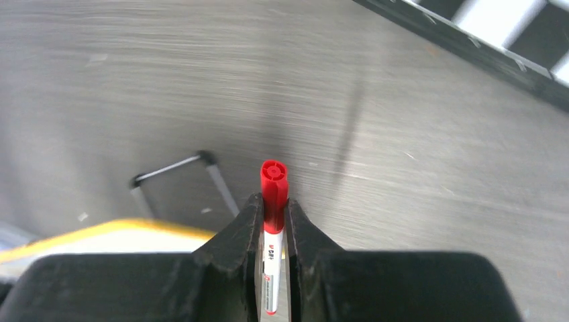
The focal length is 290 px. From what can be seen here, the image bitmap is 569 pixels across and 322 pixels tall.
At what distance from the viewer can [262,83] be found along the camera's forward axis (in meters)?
0.307

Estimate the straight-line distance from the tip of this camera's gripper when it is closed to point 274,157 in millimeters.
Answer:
186

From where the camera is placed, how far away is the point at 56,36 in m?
0.397

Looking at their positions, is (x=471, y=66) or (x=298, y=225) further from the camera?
(x=471, y=66)

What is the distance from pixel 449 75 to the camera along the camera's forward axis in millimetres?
242

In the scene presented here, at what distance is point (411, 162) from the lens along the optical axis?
27.8cm

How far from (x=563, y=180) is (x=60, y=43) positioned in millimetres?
592

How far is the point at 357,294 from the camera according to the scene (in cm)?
3.1

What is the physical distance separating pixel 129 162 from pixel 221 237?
15.69 inches

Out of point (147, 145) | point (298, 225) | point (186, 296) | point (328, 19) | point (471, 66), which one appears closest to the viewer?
point (186, 296)

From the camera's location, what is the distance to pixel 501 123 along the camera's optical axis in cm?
24.0

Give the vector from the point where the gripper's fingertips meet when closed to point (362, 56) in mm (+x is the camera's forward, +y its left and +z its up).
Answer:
(112, -77, 116)

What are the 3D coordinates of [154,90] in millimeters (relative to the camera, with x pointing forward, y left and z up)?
(365, 160, 93)

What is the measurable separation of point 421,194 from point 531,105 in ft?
0.369

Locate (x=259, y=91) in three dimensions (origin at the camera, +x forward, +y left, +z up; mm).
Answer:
(311, 23, 78)

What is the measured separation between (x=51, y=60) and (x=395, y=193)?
500mm

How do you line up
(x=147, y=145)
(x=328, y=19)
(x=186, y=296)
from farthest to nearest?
(x=147, y=145), (x=328, y=19), (x=186, y=296)

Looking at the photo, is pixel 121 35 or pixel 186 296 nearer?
pixel 186 296

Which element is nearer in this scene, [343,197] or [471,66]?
[471,66]

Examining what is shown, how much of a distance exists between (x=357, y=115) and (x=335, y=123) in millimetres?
23

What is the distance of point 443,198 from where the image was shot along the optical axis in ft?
0.913

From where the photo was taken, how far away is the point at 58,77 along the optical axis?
42.3cm

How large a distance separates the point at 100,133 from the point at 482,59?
477 mm

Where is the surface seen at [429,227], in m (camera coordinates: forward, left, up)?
(0.294, -0.151, -0.064)

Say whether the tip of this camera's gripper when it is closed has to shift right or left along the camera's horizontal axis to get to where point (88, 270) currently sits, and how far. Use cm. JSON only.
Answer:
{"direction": "left", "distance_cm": 1.9}

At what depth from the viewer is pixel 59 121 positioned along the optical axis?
45.8 cm

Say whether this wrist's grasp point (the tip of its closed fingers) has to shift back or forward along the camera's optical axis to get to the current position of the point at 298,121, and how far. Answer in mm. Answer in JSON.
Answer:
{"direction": "forward", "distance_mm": 158}
